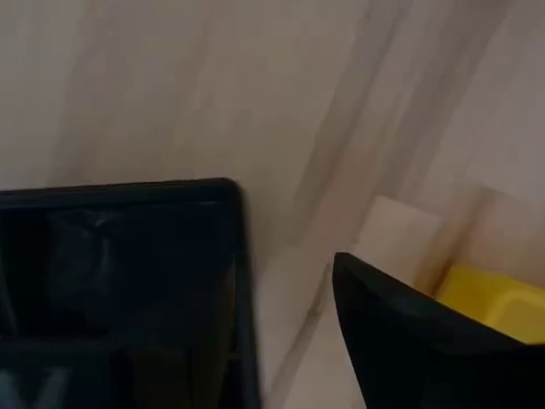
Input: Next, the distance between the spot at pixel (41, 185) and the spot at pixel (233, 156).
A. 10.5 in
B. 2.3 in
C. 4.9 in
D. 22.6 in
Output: C. 4.9 in
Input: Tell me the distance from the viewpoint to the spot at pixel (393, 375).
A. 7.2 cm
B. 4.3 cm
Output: A. 7.2 cm
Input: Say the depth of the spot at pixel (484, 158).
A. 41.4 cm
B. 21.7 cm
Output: B. 21.7 cm
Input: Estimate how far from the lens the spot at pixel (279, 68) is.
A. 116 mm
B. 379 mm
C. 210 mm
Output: C. 210 mm
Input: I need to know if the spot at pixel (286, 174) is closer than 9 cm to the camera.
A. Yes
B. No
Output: B. No
